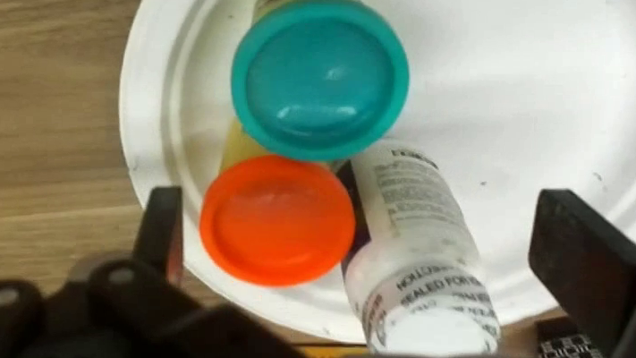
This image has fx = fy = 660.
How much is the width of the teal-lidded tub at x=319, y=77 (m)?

0.051 meters, roughly.

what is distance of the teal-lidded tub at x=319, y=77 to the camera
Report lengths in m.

About 0.188 meters from the camera.

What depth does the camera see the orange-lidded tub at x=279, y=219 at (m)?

Roughly 0.214 meters from the viewpoint.

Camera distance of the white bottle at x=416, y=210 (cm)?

The depth is 22.0 centimeters.

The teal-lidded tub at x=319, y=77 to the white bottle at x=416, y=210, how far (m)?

It comes to 0.064 meters.

